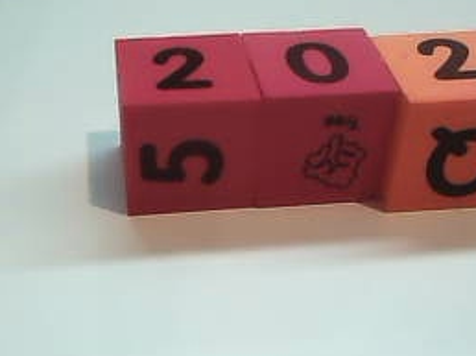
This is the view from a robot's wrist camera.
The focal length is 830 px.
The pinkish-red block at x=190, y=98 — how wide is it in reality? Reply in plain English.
About 1.9 inches across.

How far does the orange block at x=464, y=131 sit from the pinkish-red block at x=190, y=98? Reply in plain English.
4.0 inches or so.

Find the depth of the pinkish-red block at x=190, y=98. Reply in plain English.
It's 11.7 inches away.

